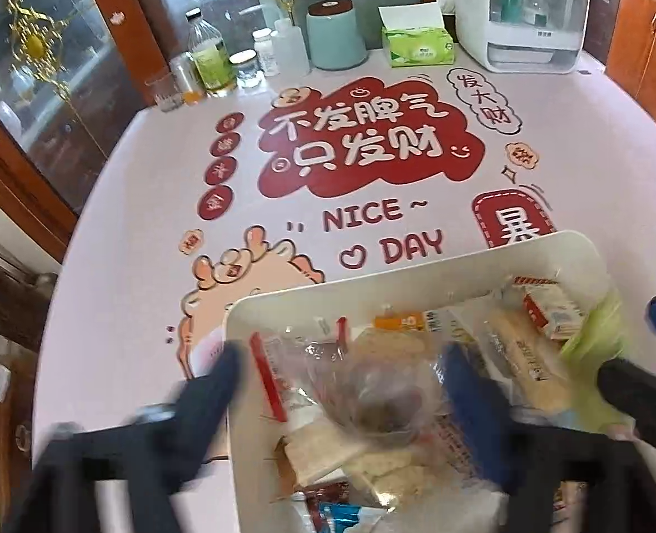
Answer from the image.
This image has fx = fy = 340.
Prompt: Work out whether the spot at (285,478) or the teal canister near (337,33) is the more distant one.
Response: the teal canister near (337,33)

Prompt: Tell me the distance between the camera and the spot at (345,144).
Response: approx. 18.2 inches

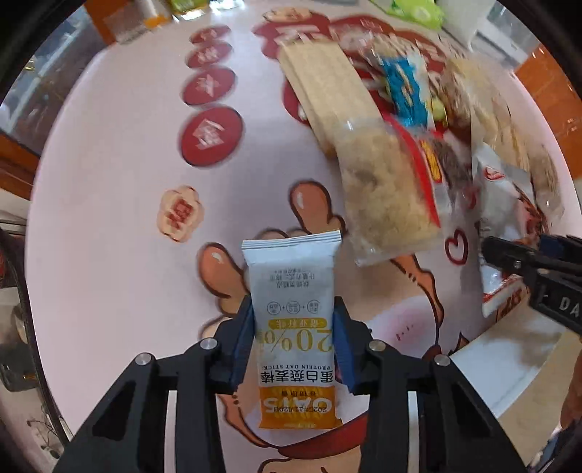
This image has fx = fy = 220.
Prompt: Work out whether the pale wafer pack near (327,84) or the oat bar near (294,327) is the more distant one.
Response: the pale wafer pack

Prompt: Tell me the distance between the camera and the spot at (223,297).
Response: approx. 5.1 inches

